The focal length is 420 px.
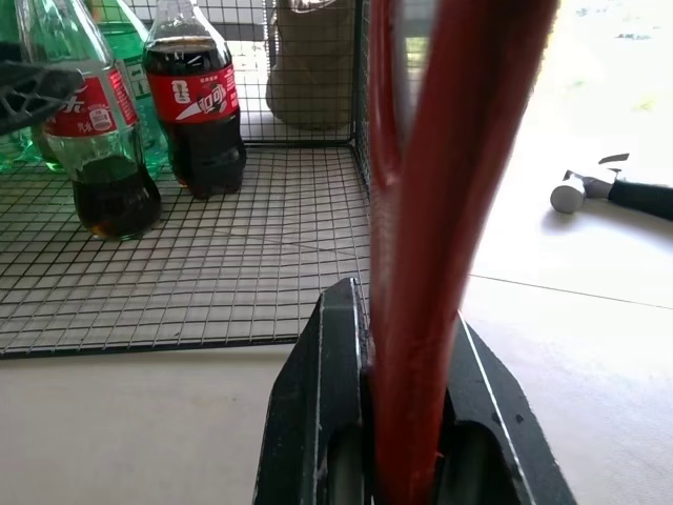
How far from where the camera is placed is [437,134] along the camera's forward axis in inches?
1.78

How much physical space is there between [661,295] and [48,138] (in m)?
0.387

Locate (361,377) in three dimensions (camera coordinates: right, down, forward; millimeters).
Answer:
(5, 19, 64)

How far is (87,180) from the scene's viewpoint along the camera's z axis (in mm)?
261

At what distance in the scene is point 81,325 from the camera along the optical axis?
22.7 cm

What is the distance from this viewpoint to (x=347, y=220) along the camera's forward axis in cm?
31.4

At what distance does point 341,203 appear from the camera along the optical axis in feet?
1.094

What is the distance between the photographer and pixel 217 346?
21.7cm

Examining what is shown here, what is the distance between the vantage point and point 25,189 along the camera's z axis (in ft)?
1.101

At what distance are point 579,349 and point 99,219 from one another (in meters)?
0.301

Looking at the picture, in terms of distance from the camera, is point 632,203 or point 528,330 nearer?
point 528,330

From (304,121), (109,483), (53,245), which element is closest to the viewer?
(109,483)

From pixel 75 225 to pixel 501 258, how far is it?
1.006 feet

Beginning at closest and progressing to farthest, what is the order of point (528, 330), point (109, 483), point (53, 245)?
1. point (109, 483)
2. point (528, 330)
3. point (53, 245)

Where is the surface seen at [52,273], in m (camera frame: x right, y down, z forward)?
(-0.177, 0.013, 0.261)

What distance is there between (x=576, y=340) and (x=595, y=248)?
3.93 inches

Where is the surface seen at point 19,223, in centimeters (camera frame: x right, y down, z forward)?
(-22.9, -2.1, 30.2)

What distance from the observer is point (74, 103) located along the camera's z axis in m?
0.233

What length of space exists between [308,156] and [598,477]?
32.5cm

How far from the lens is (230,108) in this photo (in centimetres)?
29.7

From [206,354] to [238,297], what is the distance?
0.138ft

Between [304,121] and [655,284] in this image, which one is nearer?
[655,284]
